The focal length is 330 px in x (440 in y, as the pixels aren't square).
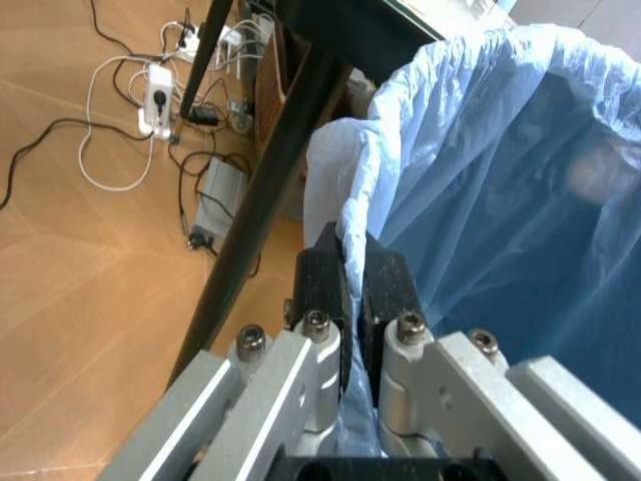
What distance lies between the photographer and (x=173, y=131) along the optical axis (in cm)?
109.1

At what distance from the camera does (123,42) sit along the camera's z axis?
1.21 m

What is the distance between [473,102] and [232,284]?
341 mm

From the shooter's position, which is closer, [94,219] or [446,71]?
[446,71]

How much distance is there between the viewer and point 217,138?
3.996 ft

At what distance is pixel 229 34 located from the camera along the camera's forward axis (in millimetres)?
1529

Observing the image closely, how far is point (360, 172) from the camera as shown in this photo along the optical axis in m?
0.12

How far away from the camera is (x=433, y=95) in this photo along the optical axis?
160mm

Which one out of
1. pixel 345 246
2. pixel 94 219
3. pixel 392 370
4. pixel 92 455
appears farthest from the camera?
pixel 94 219

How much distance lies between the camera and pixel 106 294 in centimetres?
77.0

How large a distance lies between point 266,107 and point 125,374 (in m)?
0.71

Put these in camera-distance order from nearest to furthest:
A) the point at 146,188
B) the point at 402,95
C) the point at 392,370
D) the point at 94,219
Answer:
the point at 392,370, the point at 402,95, the point at 94,219, the point at 146,188

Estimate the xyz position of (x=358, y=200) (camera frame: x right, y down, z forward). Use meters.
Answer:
(0.015, -0.011, 0.115)

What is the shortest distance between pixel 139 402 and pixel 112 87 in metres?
0.81

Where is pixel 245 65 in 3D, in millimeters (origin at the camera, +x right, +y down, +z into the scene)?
(-322, -609, 1493)

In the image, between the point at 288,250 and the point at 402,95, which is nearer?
the point at 402,95

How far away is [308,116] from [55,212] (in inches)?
31.30

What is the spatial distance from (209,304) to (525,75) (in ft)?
1.33

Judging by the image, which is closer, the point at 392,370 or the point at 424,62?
the point at 392,370

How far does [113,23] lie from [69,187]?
66.3 centimetres

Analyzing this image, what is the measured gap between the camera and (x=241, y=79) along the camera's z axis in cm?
145.1

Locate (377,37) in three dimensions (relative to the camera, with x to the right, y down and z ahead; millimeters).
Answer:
(46, -113, 237)

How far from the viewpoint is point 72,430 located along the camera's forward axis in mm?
626
